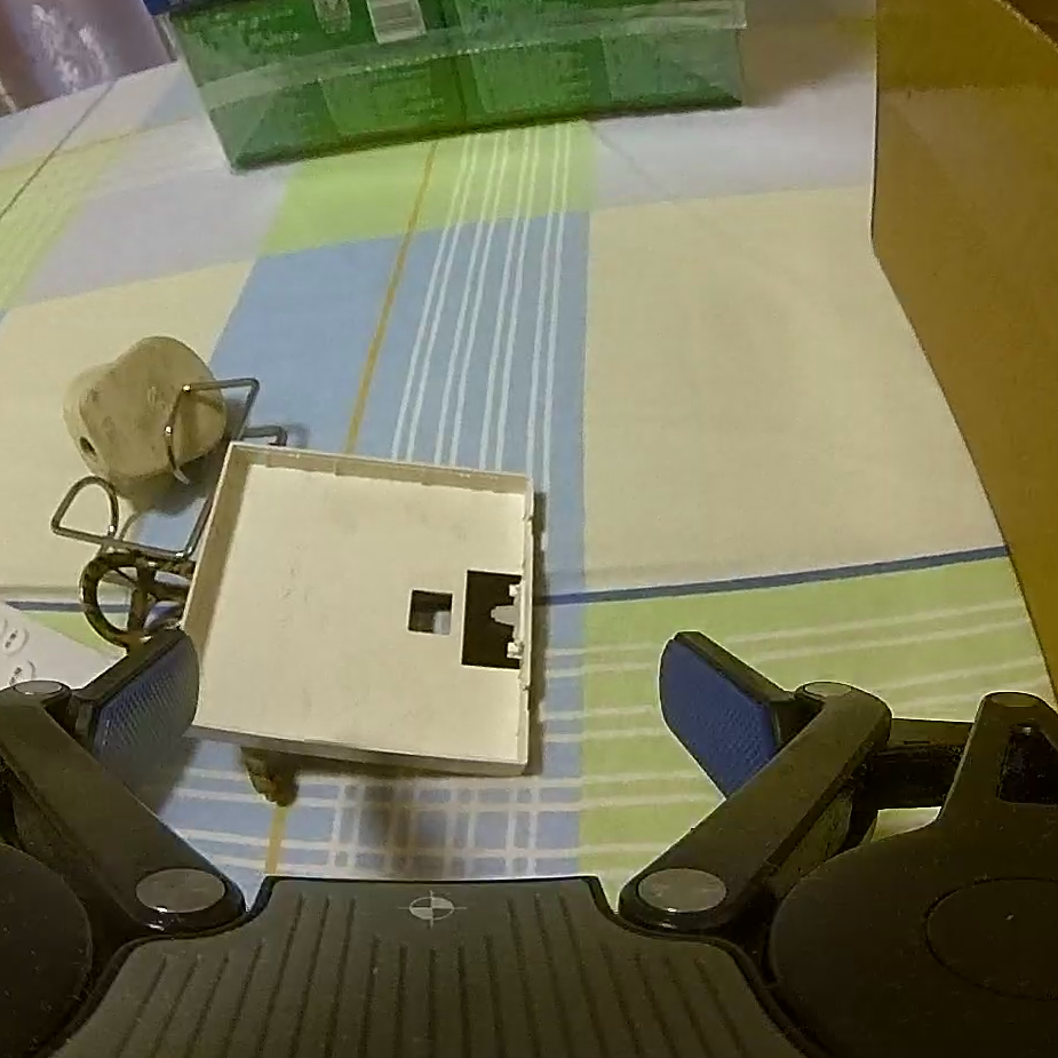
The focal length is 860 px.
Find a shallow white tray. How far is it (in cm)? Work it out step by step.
Position in the image: (347, 585)
Endpoints: (190, 589), (531, 627)
Span in the image = √((531 − 190)² + (627 − 589)²) = 343 px
Physical span ≈ 8.9 cm
Distance from the camera = focal length × physical span / span in the image = 860 × 8.9 / 343 = 22.3 cm
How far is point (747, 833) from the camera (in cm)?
6.5
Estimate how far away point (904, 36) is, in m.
0.198
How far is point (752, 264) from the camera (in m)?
0.288
